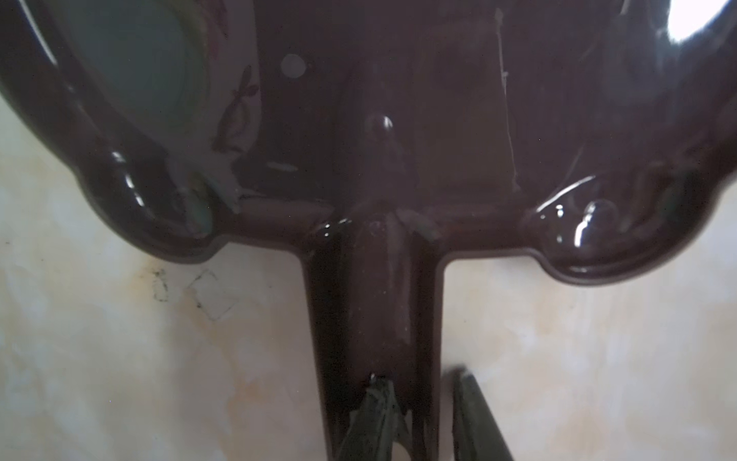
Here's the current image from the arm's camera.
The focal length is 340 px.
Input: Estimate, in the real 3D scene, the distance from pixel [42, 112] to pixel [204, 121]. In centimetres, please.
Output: ~3.6 cm
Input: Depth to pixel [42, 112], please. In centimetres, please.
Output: ~8.8 cm
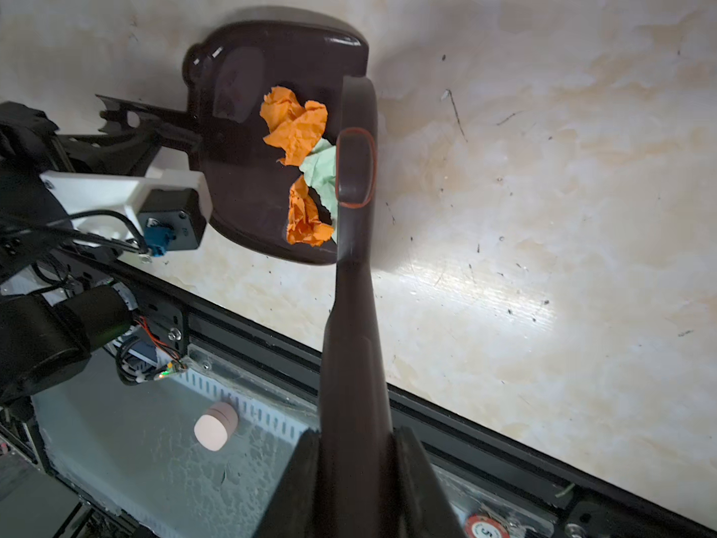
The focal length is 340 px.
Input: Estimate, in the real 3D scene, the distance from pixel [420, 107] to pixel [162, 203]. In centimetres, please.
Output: ~17.8 cm
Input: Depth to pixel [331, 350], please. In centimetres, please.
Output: ~11.2 cm
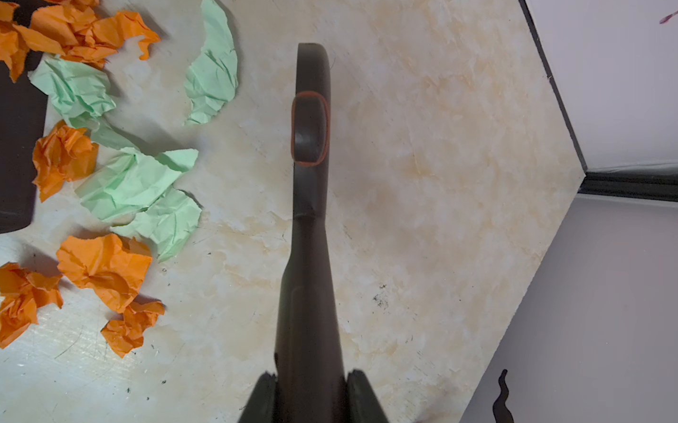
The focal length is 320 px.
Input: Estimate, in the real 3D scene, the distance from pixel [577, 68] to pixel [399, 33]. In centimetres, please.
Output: ~35.8 cm
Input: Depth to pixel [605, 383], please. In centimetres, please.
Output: ~49.4 cm
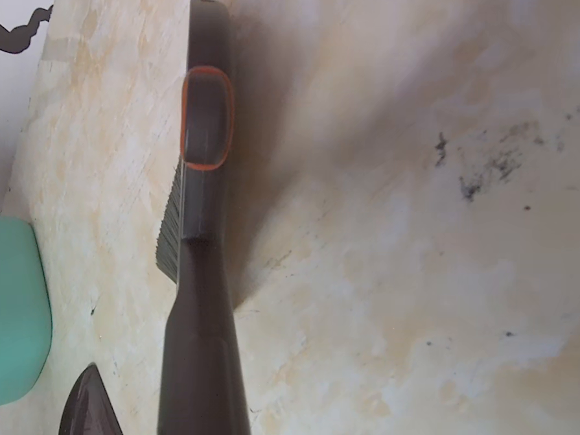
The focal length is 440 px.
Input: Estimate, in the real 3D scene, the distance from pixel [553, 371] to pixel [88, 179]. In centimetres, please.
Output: ~34.7 cm
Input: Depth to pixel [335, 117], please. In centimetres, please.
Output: ~18.3 cm
